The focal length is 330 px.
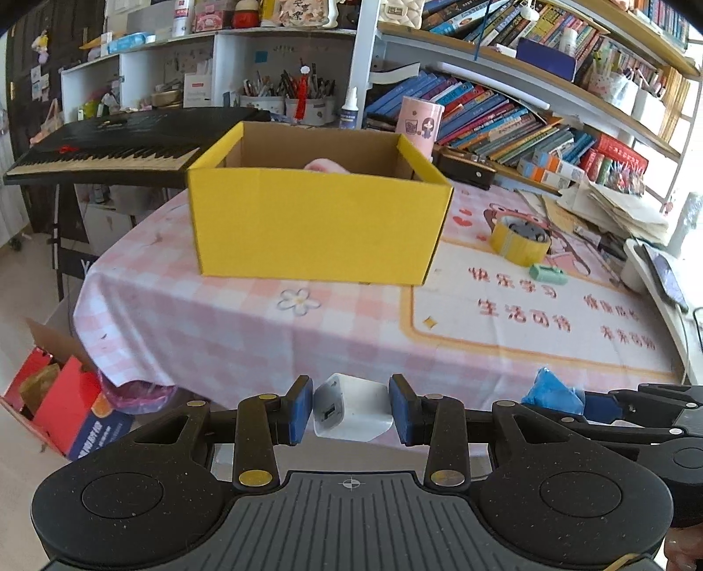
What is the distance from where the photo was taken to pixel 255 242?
28.7 cm

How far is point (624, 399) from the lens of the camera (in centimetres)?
14.8

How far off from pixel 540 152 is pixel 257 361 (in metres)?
0.787

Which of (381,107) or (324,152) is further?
(381,107)

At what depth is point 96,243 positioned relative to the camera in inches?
43.20

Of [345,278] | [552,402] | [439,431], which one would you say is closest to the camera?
[439,431]

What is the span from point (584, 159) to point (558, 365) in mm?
722

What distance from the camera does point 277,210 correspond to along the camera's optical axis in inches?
10.51

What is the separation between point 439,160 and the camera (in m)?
0.648

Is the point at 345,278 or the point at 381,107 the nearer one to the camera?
the point at 345,278

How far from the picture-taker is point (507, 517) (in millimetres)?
45

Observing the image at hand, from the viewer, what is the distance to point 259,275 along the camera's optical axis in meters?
0.312

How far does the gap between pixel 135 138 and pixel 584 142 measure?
115.0 cm

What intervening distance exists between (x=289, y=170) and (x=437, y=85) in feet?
2.078

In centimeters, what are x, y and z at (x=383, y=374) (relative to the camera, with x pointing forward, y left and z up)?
(29.1, -2.7, -6.5)

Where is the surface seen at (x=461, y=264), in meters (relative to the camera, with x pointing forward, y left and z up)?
(0.391, -0.134, 0.048)

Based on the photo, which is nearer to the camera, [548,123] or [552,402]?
[552,402]

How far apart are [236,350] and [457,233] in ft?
1.113

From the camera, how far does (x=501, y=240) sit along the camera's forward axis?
1.386ft

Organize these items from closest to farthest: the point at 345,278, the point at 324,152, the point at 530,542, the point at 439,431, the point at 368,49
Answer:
the point at 530,542, the point at 439,431, the point at 345,278, the point at 324,152, the point at 368,49

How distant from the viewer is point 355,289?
32.4 cm

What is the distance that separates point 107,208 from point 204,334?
1.114m

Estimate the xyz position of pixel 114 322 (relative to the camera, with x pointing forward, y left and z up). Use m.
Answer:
(0.340, 0.308, -0.025)
